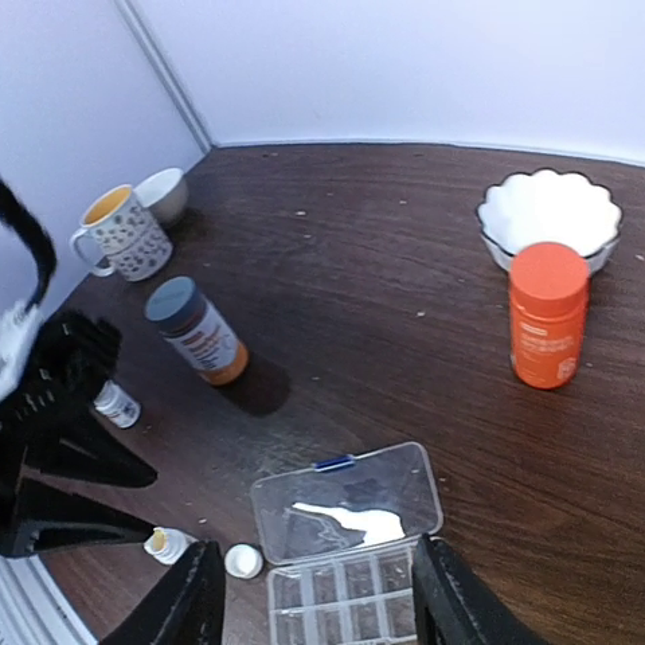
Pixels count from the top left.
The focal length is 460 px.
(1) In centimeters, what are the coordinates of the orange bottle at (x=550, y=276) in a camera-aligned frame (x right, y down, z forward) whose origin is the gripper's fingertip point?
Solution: (14.7, -8.1, 16.3)
